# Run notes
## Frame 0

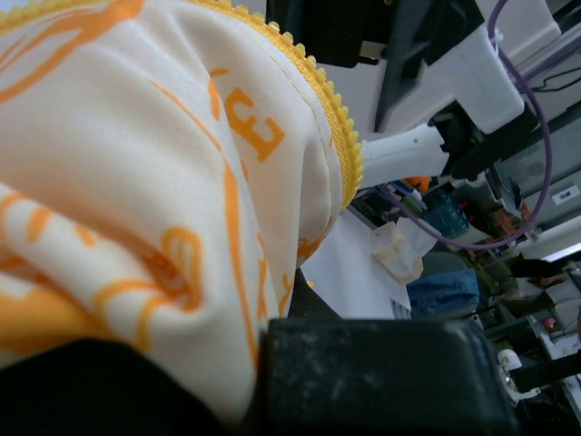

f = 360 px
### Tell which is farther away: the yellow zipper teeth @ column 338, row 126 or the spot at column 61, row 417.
yellow zipper teeth @ column 338, row 126

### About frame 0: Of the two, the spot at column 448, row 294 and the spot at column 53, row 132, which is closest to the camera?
spot at column 53, row 132

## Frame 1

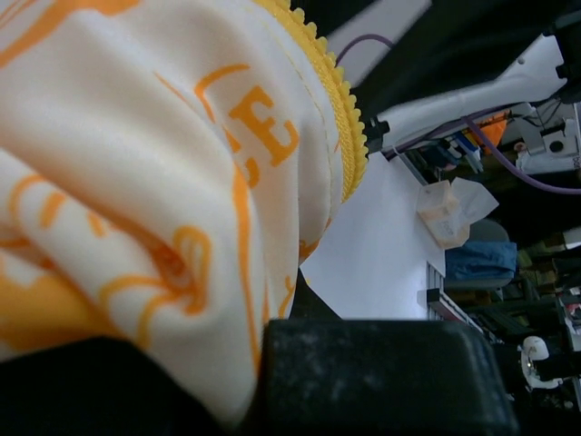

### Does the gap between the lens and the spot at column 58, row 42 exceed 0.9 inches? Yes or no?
Yes.

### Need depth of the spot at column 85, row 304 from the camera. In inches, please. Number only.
2.0

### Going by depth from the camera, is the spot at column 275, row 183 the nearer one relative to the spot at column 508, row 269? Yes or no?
Yes.

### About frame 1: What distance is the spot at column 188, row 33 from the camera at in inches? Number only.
2.6

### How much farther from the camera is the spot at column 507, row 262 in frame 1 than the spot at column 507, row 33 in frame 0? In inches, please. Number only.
31.2

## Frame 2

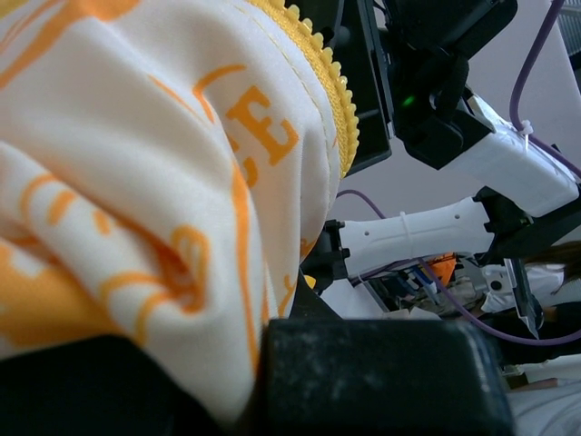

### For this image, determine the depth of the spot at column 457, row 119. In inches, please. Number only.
11.3

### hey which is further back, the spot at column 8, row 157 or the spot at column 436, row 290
spot at column 436, row 290

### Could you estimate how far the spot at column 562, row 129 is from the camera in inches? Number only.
24.7

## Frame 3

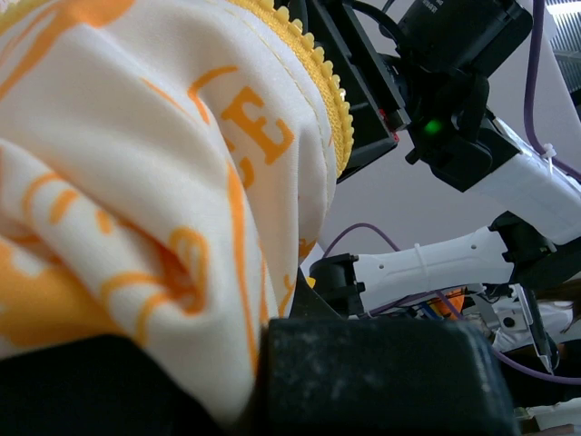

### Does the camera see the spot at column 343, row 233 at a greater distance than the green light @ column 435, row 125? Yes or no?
Yes.

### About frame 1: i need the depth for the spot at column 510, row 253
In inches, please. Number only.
56.9

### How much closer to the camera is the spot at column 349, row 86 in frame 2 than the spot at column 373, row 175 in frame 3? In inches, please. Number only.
22.9

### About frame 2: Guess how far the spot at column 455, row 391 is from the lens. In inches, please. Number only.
1.2

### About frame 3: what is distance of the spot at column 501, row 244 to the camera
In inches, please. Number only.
17.6

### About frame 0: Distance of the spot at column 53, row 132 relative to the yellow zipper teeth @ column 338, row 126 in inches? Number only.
2.4

